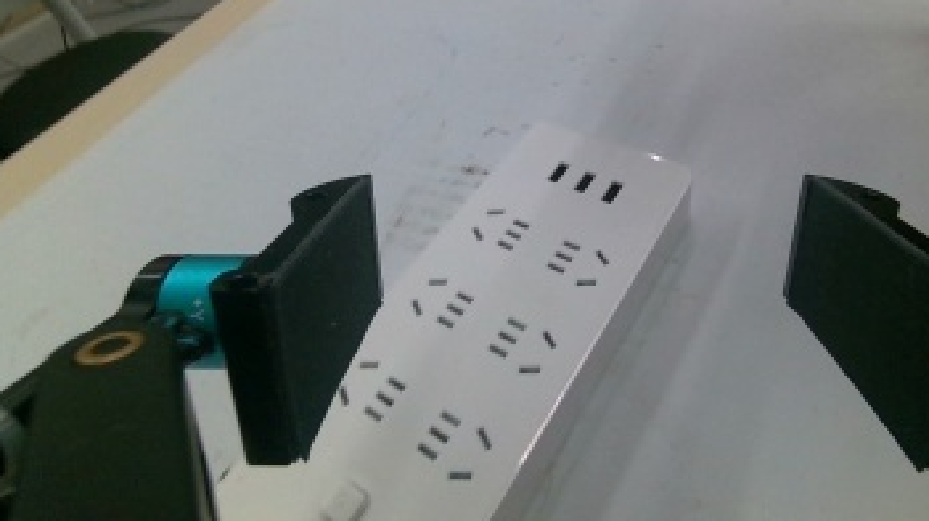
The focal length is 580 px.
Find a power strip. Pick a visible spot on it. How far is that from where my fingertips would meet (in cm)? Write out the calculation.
Where the fingertips would meet: at (581, 241), depth ≈ 11.4 cm
Power strip: at (509, 308), depth ≈ 22.6 cm
Forward = object depth − fingertip depth = 22.6 − 11.4 = 11.2 cm
Right of the fingertips ≈ -1.9 cm
Down from the fingertips ≈ 3.4 cm
Straight-line distance = √(forward² + right² + down²) = √(11.2² + (-1.9)² + 3.4²) = 11.9 cm
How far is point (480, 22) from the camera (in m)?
0.425
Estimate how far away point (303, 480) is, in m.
0.190
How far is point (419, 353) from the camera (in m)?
0.217
